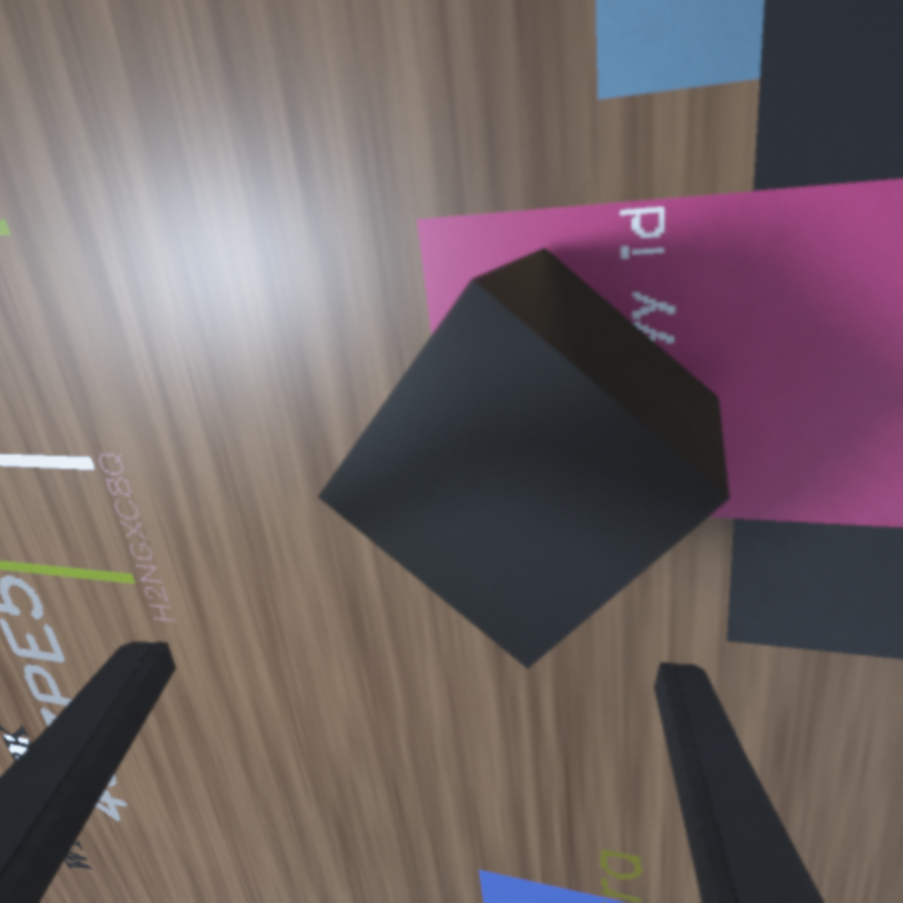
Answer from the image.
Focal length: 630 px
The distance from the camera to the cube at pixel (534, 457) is 7 cm.
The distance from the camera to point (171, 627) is 15 cm.
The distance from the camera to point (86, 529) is 15 cm.
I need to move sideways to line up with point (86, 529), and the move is 9 cm left.
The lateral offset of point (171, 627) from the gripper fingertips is 7 cm left.
